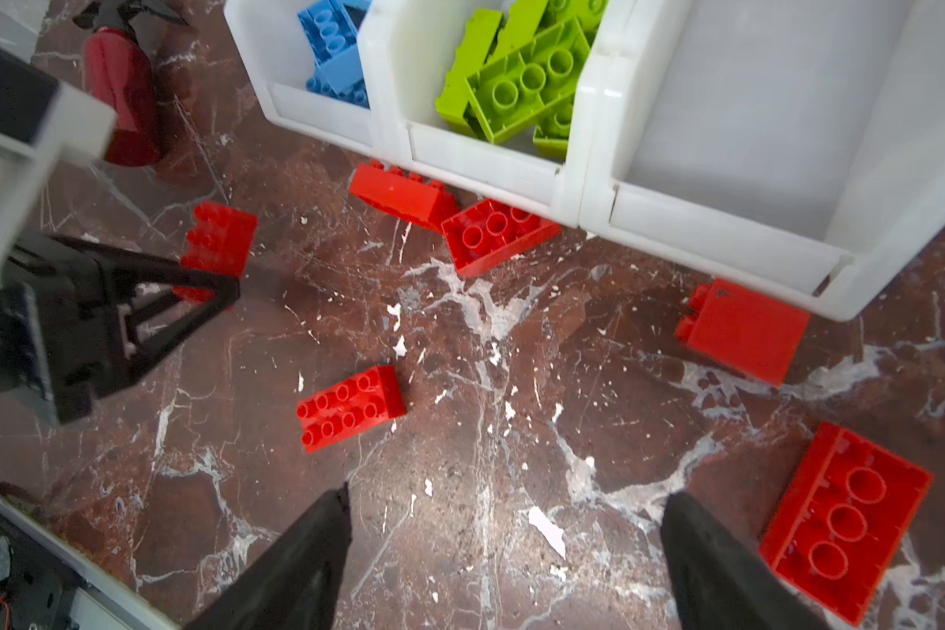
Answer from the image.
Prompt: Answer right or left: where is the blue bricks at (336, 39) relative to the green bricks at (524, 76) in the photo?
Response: left

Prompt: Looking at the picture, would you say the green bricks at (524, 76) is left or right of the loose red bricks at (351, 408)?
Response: right

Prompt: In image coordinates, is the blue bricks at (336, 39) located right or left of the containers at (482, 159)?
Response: left

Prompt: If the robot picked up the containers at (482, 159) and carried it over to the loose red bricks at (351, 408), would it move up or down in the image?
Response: down

